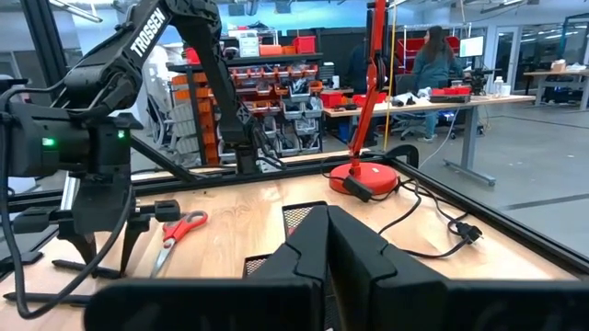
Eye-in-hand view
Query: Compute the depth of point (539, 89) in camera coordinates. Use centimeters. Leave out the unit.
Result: 512.2
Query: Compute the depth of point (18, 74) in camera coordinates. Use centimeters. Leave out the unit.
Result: 383.2
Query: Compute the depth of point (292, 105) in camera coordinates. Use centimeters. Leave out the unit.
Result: 239.7
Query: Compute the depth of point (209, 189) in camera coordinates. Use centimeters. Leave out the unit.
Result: 71.6
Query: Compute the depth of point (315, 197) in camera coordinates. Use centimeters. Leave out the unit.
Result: 63.6
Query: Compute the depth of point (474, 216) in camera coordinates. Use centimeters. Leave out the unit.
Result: 50.8
